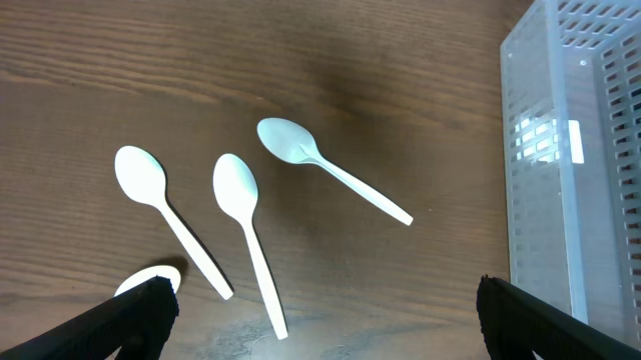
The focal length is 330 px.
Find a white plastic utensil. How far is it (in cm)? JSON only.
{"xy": [138, 169], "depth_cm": 29.2}
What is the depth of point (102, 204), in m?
0.285
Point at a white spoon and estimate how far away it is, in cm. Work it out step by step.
Location: (234, 183)
Opposite edges: (224, 155), (285, 337)
Span in pixels = √((285 − 224)² + (337 − 155)²) = 192 px
Real span ≈ 16.8 cm
Distance = focal length × real span ÷ span in pixels = 330 × 16.8 ÷ 192 = 28.9 cm
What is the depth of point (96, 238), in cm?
27.9
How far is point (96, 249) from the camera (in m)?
0.277
